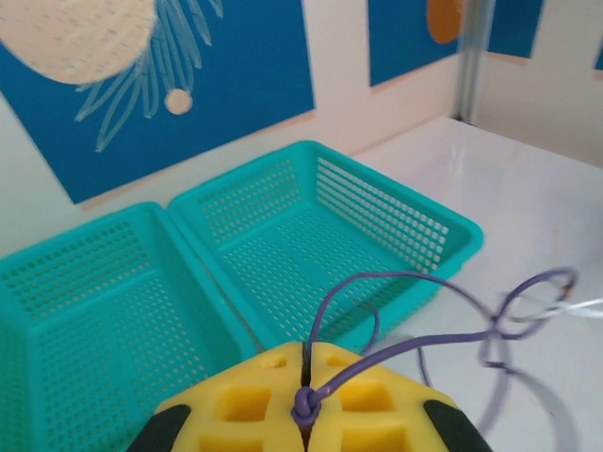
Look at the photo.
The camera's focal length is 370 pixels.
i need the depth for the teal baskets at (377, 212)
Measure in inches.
20.3 in.
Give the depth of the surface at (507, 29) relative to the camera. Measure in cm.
72.4 cm.
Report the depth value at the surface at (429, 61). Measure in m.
0.755 m.
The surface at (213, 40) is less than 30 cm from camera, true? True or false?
False.
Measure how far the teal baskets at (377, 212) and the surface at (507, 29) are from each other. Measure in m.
0.519 m.
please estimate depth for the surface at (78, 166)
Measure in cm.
49.8 cm.
